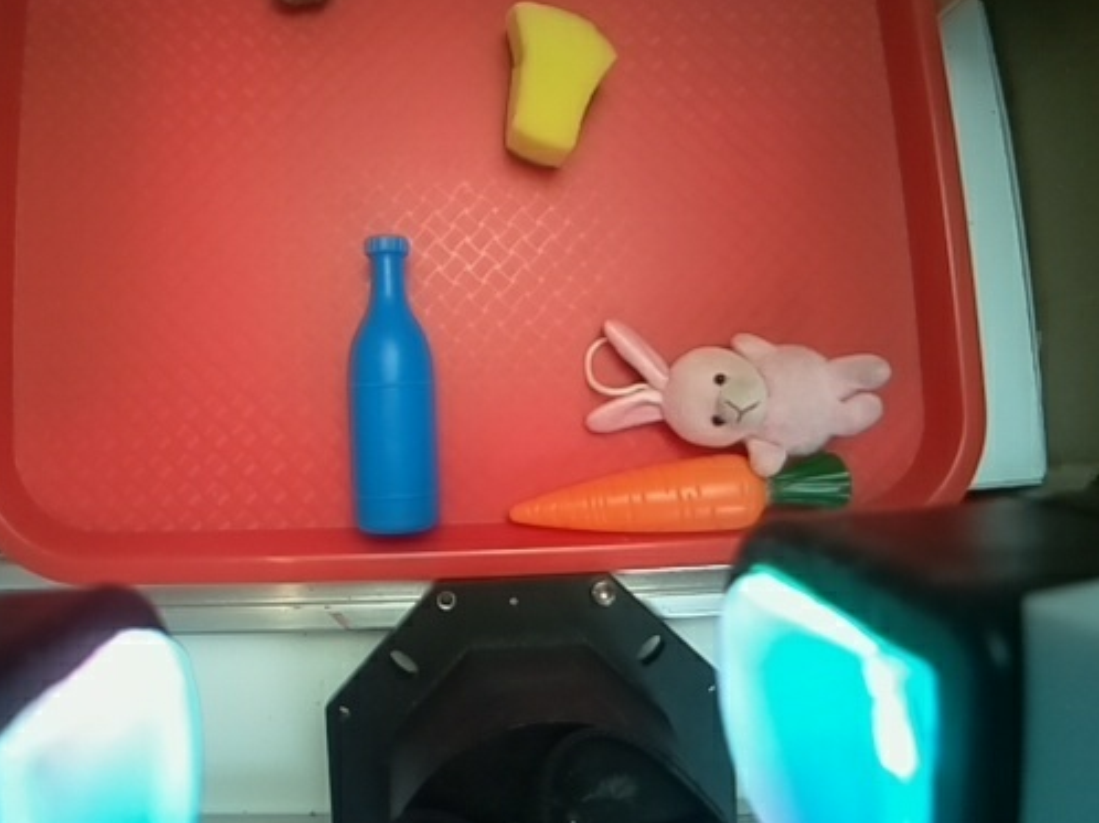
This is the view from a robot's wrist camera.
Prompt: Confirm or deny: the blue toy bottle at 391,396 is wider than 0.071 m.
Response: no

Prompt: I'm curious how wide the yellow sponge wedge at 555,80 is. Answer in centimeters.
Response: Roughly 3.6 cm.

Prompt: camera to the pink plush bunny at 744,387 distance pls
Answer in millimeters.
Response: The camera is 281 mm from the pink plush bunny at 744,387.

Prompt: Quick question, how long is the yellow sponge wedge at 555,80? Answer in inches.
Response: Looks like 2.6 in.

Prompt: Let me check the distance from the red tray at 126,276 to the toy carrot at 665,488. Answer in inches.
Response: Around 9.2 in.

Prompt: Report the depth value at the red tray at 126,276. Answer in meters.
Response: 0.296 m.

